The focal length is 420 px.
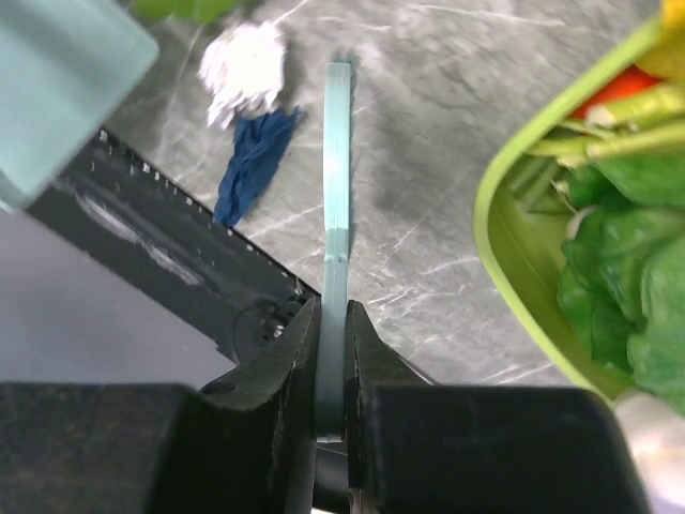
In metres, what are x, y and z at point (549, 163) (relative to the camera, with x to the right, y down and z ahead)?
(0.120, -0.055, 0.253)

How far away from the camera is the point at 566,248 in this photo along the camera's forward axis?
0.22m

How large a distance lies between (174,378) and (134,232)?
173 millimetres

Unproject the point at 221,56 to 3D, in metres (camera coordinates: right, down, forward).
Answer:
(-0.089, -0.136, 0.287)

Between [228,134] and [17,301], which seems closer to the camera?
[228,134]

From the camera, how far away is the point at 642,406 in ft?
0.77

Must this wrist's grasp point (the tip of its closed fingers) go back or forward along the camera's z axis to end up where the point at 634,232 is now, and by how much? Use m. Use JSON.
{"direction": "forward", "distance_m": 0.023}

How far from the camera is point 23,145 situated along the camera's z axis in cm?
25.6

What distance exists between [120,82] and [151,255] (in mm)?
156

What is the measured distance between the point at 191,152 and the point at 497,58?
0.23 m

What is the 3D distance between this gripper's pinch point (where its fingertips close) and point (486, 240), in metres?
0.13

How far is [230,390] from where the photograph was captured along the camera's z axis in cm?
6.9

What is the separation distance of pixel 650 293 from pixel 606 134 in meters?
0.11

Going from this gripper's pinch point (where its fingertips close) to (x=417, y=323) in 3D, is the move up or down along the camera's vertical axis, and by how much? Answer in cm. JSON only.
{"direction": "down", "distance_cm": 4.4}

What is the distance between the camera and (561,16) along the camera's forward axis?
0.25 metres

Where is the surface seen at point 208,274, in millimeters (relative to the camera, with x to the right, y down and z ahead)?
(-127, 18, 376)

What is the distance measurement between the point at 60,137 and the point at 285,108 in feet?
0.47

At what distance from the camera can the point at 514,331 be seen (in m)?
0.37

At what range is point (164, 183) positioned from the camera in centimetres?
34.0

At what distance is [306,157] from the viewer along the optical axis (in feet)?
1.03

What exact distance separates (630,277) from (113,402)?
0.621 feet

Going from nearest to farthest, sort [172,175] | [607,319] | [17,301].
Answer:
1. [607,319]
2. [172,175]
3. [17,301]

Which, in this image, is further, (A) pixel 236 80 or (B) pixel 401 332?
(B) pixel 401 332

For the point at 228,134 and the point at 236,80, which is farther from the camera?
the point at 228,134

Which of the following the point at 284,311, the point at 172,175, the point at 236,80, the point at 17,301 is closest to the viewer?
the point at 236,80

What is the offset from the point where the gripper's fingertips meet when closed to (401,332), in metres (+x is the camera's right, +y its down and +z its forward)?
(0.052, 0.053, 0.236)

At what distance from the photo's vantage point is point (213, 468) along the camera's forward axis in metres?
0.04
